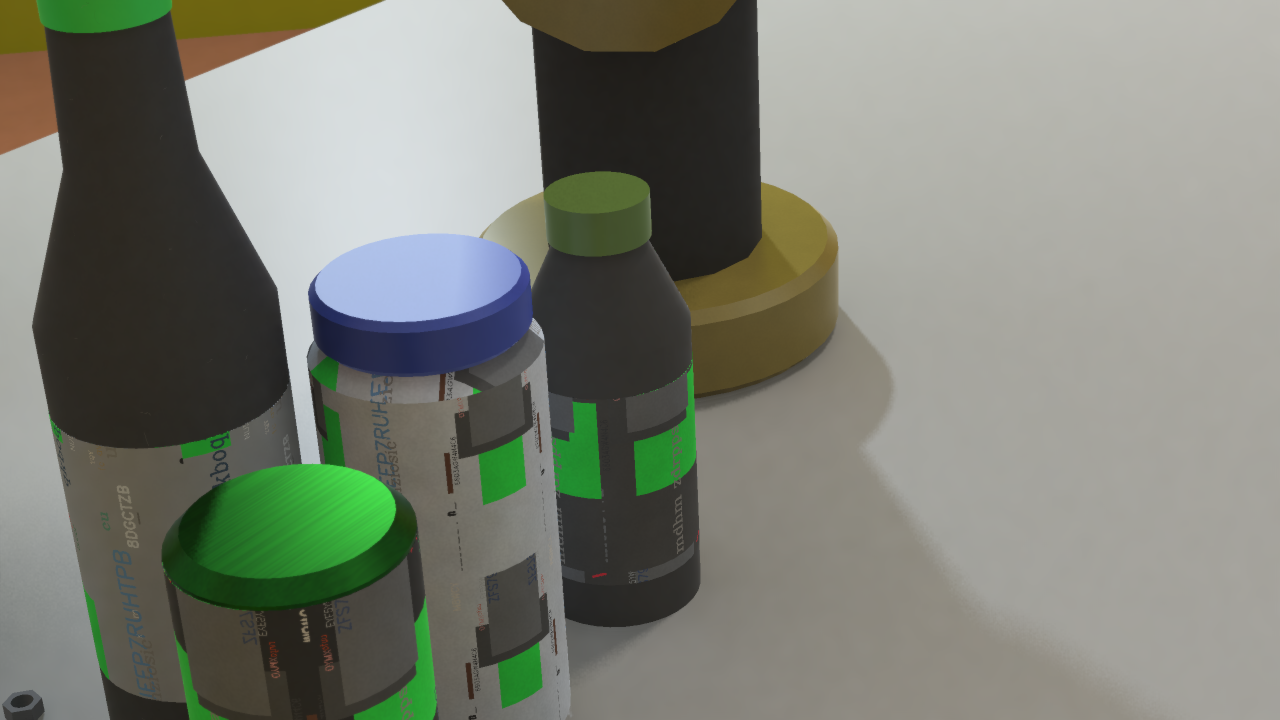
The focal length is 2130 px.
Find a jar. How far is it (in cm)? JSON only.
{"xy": [458, 449], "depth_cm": 52.4}
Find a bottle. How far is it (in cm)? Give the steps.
Pixel: (618, 405)
Opposite edges: (595, 172), (645, 623)
Span in the image = sqrt((645 - 595)^2 + (623 - 172)^2) = 454 px
True span ≈ 13.6 cm
Depth = focal length * true span / span in the image = 2130 * 13.6 / 454 = 63.8 cm
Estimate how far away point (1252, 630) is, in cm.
61.9
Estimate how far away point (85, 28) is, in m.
0.477
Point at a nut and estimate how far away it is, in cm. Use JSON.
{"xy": [23, 706], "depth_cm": 61.2}
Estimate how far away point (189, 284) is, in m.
0.501
